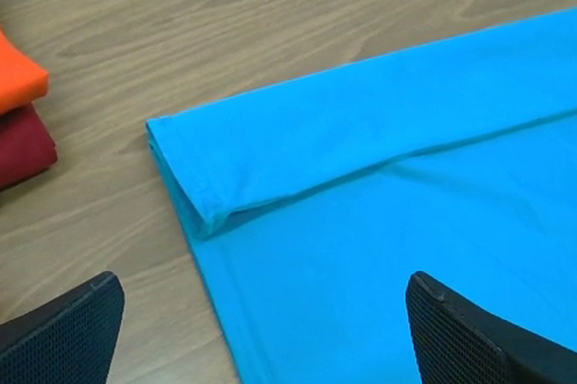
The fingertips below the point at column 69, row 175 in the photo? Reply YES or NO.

YES

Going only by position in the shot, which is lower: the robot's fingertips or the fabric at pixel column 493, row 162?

the robot's fingertips

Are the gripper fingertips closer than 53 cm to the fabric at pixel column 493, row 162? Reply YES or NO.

YES

